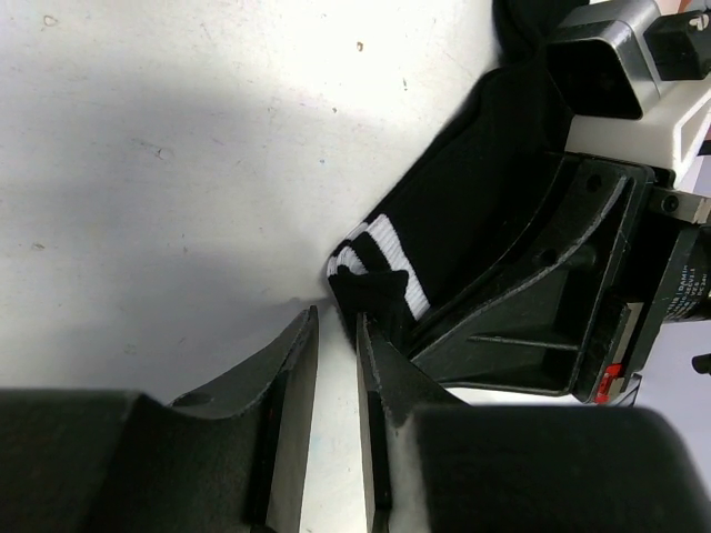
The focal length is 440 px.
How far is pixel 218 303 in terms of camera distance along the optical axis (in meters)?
0.14

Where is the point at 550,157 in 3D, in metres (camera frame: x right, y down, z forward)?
(0.089, -0.051, 0.195)

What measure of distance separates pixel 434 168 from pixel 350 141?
45 mm

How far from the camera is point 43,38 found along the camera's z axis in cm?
9.0

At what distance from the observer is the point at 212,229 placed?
5.02 inches

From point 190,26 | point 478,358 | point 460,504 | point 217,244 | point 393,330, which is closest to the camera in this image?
point 460,504

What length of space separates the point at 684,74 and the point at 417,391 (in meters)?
0.18

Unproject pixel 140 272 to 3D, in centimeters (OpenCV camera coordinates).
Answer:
(-5.8, 0.1, 11.7)

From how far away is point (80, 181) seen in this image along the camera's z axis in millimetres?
101

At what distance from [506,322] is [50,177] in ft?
0.55

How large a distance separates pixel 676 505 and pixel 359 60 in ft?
0.48

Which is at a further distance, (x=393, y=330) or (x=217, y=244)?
(x=393, y=330)

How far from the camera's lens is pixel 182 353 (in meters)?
0.13

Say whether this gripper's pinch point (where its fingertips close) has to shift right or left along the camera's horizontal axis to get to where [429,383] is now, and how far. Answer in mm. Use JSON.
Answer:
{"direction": "right", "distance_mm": 21}

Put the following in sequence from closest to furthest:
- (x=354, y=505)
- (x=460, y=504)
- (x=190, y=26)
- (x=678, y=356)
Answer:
(x=460, y=504)
(x=190, y=26)
(x=354, y=505)
(x=678, y=356)

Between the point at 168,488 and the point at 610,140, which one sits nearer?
the point at 168,488

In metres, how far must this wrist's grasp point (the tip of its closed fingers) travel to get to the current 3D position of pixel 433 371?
0.06

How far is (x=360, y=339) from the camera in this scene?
4.79 inches

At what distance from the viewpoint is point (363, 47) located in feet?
0.48

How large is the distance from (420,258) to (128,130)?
0.401 ft

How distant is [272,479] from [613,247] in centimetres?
15.9

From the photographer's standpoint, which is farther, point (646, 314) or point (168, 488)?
point (646, 314)

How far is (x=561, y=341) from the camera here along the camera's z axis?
0.19 m

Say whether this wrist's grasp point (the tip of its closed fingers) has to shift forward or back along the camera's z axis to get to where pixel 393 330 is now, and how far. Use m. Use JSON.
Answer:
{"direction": "forward", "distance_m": 0.021}

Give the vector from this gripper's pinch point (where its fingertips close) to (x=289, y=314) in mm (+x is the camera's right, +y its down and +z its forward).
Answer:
(-17, -1, 7)

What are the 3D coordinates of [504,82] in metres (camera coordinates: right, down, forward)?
(0.068, -0.084, 0.195)

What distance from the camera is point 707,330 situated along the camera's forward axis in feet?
1.91
